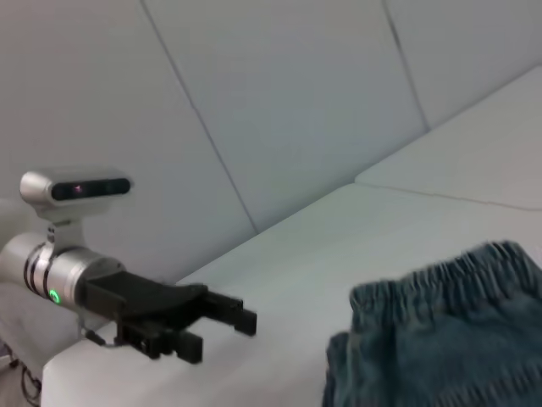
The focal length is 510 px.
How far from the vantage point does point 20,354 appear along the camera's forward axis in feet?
5.429

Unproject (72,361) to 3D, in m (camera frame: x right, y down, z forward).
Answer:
(-0.297, 0.229, 0.754)

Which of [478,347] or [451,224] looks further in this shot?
[451,224]

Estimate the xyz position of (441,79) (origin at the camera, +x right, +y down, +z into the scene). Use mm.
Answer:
(313, -238, 980)

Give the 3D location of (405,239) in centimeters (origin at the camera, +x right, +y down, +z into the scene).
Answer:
(16.2, 4.4, 64.5)

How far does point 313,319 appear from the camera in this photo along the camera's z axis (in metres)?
0.567

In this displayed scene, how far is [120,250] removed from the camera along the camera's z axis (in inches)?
32.72

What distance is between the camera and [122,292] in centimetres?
46.2

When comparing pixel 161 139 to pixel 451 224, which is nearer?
pixel 451 224

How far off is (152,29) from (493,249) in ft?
1.893

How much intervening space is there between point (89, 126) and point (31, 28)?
151mm

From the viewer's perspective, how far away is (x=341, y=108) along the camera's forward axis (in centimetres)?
92.3

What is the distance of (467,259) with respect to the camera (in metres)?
0.487

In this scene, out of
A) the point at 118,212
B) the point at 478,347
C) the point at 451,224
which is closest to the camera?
the point at 478,347

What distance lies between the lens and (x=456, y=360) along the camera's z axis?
0.403 m

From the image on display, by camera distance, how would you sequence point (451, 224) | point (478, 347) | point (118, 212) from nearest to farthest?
point (478, 347) → point (451, 224) → point (118, 212)

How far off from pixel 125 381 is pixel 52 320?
0.239 meters

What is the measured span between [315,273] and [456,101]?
537 millimetres

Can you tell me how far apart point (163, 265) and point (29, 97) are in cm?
32.8

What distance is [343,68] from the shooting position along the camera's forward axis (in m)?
0.905

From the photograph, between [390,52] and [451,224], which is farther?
[390,52]

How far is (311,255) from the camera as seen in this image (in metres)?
0.725

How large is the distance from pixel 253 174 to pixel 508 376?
23.14 inches
